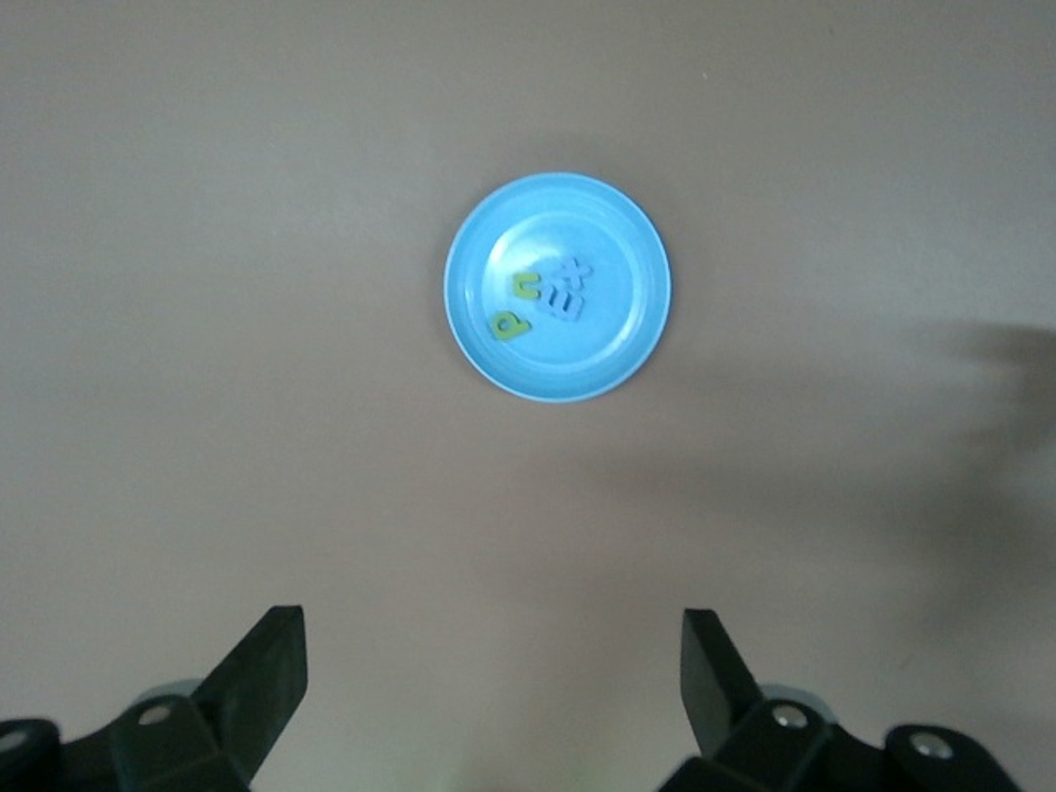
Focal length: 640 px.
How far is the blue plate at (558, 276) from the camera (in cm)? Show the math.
Physical size: about 19.8 cm
Opposite edges: (556, 174), (556, 401)
Size in the image = 401 - 174 = 227 px
Distance = focal length * physical size / size in the image = 640 * 19.8 / 227 = 55.8 cm
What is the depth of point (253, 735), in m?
0.124
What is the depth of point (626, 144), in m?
0.563
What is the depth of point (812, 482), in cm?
61.3
